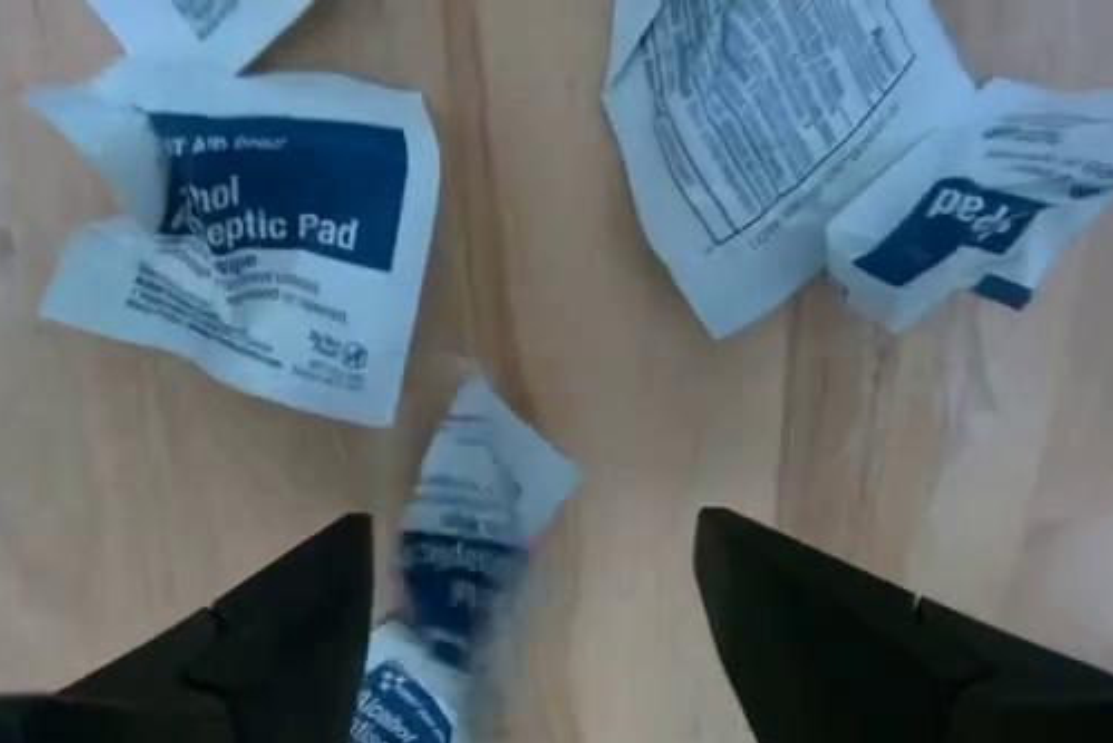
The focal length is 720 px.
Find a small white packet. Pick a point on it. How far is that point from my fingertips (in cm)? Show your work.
Where the fingertips would meet: at (530, 535), depth ≈ 11.0 cm
Small white packet: at (250, 271), depth ≈ 9.2 cm
Ahead = object depth - fingertip depth = 9.2 - 11.0 = -1.8 cm
Right of the fingertips ≈ -3.7 cm
Down from the fingertips ≈ -3.7 cm
Distance = √(ahead² + right² + down²) = √((-1.8)² + (-3.7)² + (-3.7)²) = 5.5 cm
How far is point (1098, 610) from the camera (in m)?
0.14
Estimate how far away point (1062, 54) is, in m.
0.09
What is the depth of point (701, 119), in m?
0.09
